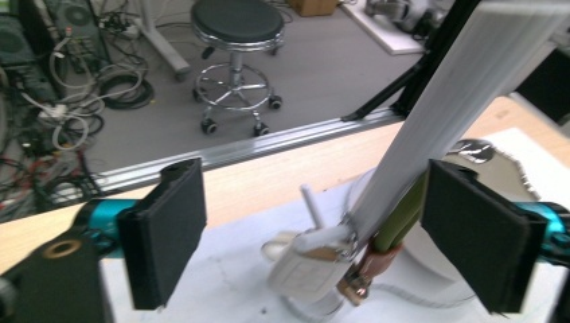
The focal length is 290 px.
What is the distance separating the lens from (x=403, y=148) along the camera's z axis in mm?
118

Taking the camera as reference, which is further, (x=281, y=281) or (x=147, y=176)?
(x=147, y=176)

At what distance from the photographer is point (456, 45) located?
9.1cm

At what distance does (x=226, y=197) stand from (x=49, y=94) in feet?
4.04

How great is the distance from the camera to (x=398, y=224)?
0.14m

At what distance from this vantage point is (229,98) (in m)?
1.34

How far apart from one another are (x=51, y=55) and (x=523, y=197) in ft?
4.85

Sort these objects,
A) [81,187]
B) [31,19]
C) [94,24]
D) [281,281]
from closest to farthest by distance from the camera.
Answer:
1. [281,281]
2. [81,187]
3. [31,19]
4. [94,24]

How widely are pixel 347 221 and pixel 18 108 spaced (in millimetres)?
1419

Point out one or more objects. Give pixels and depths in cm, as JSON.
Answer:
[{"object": "tag", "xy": [303, 268], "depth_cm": 17.3}]

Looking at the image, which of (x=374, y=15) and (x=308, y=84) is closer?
(x=308, y=84)

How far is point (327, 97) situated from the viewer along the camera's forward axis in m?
1.53

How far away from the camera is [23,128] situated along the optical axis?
1.05 metres

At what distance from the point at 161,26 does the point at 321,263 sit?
1.87m

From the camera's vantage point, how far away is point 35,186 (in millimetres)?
920

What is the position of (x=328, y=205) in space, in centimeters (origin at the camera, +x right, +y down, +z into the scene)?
(5.0, 5.1, 33.8)

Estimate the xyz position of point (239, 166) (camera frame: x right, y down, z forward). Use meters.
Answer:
(-0.058, 0.006, 0.376)

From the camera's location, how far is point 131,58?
1.43 metres
